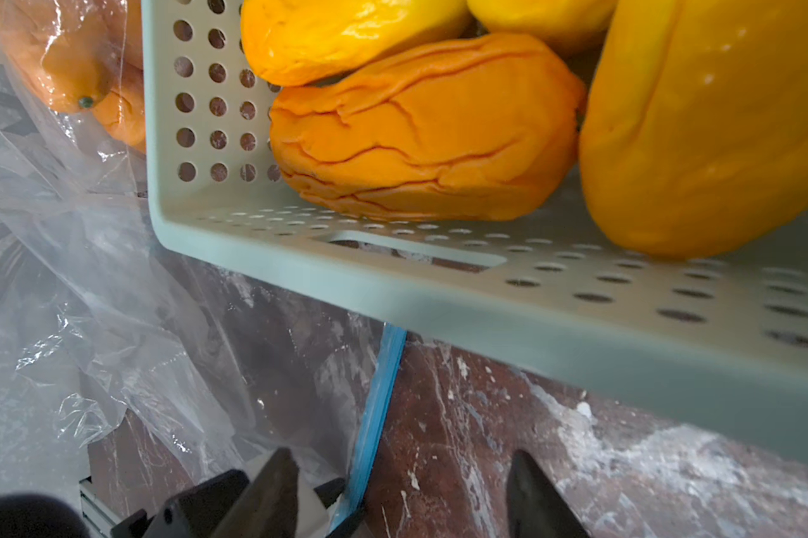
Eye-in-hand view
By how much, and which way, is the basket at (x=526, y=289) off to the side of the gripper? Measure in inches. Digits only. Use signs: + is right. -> 1.1
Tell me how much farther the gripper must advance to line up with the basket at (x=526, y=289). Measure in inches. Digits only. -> 0.5
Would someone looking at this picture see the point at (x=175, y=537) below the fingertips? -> yes
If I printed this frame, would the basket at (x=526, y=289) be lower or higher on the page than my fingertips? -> higher
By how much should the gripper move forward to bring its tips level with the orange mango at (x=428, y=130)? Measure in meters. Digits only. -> 0.056
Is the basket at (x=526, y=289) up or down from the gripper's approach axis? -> up
